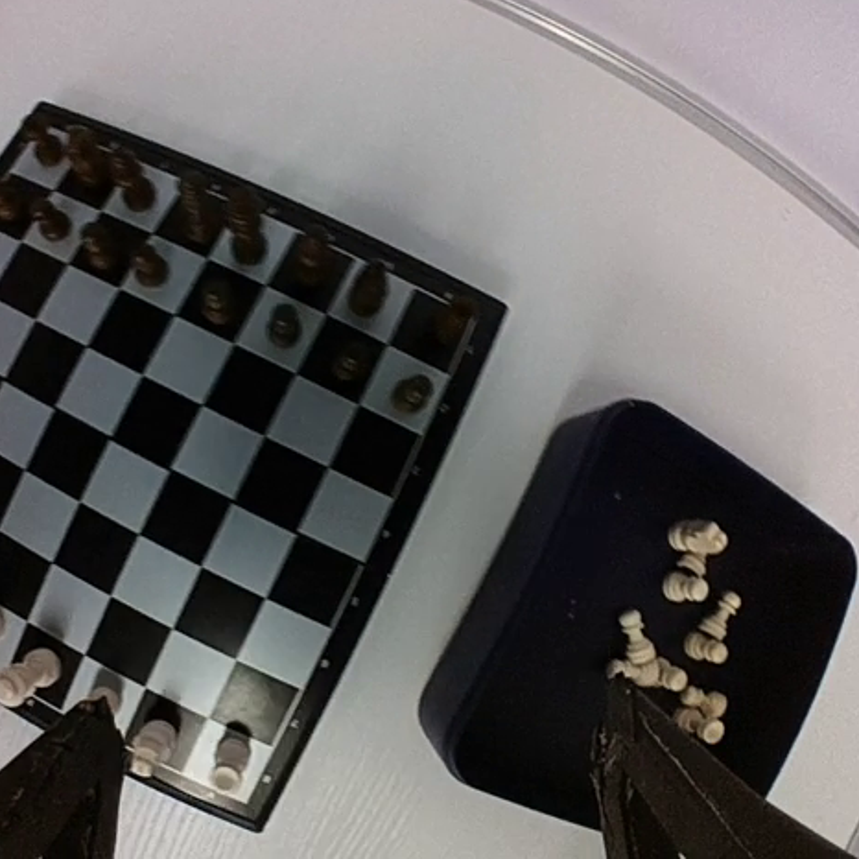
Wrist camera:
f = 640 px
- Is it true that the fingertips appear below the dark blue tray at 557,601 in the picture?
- Yes.
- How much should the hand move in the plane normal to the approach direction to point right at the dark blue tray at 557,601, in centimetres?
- It's 10.2cm right and 12.7cm down.
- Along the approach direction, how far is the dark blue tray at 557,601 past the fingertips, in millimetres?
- Something like 164mm.
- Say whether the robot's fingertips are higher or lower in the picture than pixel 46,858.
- In the picture, the robot's fingertips appear higher than pixel 46,858.
